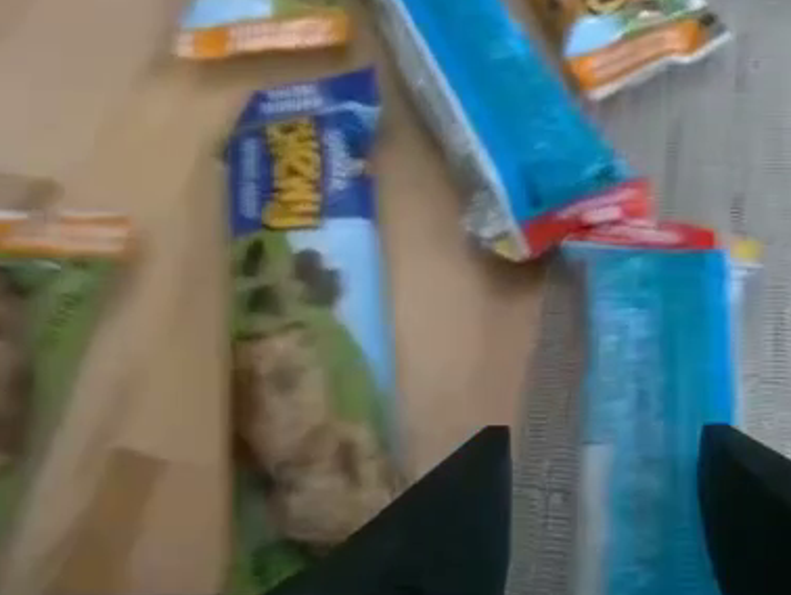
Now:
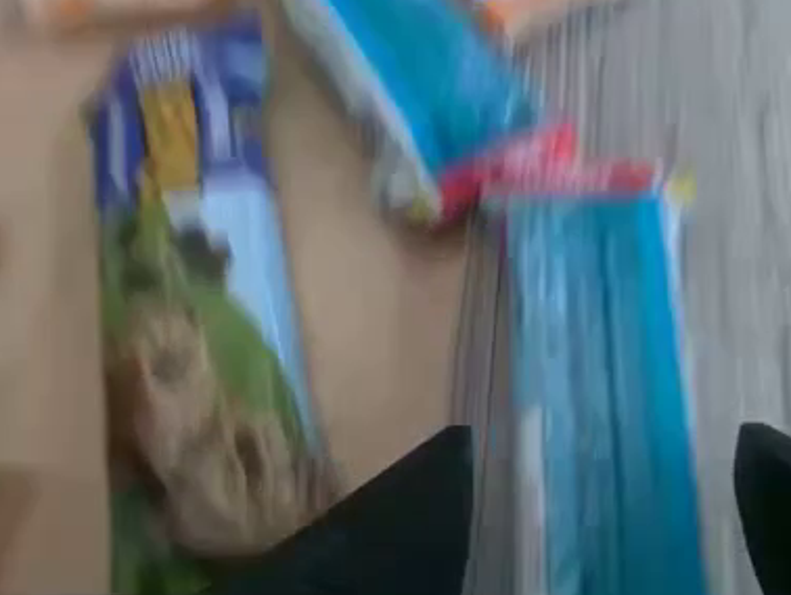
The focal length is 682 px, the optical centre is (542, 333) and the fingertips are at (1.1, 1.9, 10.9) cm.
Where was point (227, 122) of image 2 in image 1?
[343, 167]
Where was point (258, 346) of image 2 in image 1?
[360, 368]
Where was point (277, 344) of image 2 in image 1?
[375, 367]
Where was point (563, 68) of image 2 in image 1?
[643, 127]
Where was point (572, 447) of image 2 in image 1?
[634, 481]
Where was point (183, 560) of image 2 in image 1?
[287, 547]
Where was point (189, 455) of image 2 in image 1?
[296, 457]
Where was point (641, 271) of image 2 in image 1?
[703, 325]
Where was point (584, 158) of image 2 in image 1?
[659, 216]
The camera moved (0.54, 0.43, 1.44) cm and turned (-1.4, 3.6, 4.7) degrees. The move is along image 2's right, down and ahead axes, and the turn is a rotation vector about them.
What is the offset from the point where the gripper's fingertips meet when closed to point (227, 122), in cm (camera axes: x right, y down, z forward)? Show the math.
Same point in image 1: (343, 167)
Lens distortion: small
With the camera's turn undone = (343, 167) rotated by (1.4, -3.6, -4.7) degrees = (280, 165)
Shift in x = 280 − 227 = 53 px
Pixels from centre = 280 − 542 = -262 px
Depth = (focal length × move right − pixels from centre × move ahead) / shift = (682 × 0.54 − (-262) × 1.44) / 53 = (368.28 − (-377.28)) / 53 = 745.56 / 53 = 14.1 cm
Right of the camera = (x − centre x) × depth / focal length = (227 − 542) × 14.1 / 682 = -6.5 cm
Down from the camera = (y − centre y) × depth / focal length = (122 − 333) × 14.1 / 682 = -4.4 cm
From the fingertips = (right, down, depth) − fingertips = (-6.5, -4.4, 14.1) − (1.1, 1.9, 10.9) = (-7.6, -6.3, 3.2) cm
Between the fingers? no
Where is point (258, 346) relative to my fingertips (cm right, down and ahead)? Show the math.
Same point in image 1: (360, 368)
Lens distortion: small
With the camera's turn undone = (360, 368) rotated by (1.4, -3.6, -4.7) degrees = (316, 369)
Shift in x = 316 − 258 = 58 px
Pixels from centre = 316 − 542 = -226 px
Depth = (focal length × move right − pixels from centre × move ahead) / shift = (682 × 0.54 − (-226) × 1.44) / 58 = (368.28 − (-325.44)) / 58 = 693.72 / 58 = 12.0 cm
Right of the camera = (x − centre x) × depth / focal length = (258 − 542) × 12.0 / 682 = -5.0 cm
Down from the camera = (y − centre y) × depth / focal length = (346 − 333) × 12.0 / 682 = 0.2 cm
From the fingertips = (right, down, depth) − fingertips = (-5.0, 0.2, 12.0) − (1.1, 1.9, 10.9) = (-6.1, -1.7, 1.1) cm
Between the fingers? no
